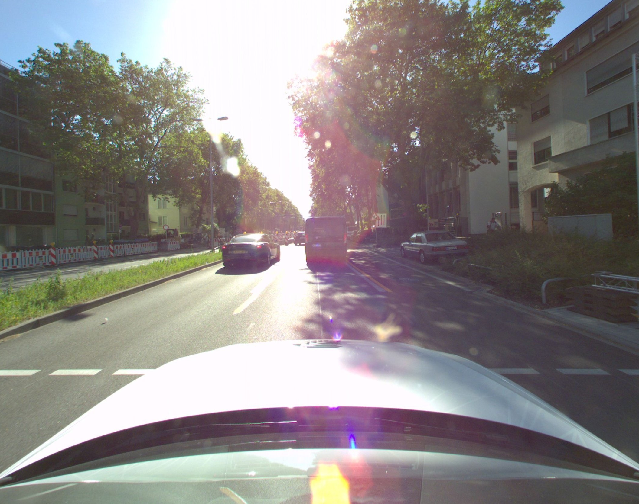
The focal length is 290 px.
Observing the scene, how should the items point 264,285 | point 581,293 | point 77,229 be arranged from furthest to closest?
1. point 77,229
2. point 264,285
3. point 581,293

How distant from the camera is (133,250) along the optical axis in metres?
26.0

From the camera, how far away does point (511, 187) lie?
31184mm

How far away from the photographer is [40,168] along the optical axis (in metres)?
28.2

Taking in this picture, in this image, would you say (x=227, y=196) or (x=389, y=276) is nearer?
(x=389, y=276)

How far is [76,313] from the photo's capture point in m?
5.58

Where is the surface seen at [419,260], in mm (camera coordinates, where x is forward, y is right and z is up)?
(14449, 4834, -366)

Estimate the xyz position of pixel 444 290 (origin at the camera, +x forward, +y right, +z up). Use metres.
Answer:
(7.53, 3.11, -0.94)

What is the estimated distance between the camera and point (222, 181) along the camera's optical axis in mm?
43687

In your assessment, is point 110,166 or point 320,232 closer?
point 320,232

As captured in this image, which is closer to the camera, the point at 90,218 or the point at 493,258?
the point at 493,258

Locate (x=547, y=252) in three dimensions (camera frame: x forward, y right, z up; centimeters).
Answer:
(786, 596, 1)

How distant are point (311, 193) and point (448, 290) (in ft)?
202

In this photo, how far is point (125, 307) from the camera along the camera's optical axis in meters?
6.18

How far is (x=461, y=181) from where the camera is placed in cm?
3173

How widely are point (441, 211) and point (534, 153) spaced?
1567cm

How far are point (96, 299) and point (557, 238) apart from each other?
12.7 m

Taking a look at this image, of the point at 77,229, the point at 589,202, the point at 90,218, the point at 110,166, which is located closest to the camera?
the point at 589,202

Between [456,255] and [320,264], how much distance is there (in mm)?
5512

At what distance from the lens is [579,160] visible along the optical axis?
17064 millimetres

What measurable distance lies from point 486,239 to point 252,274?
1035cm

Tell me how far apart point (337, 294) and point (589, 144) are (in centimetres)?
1865

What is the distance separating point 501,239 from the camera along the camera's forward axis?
469 inches
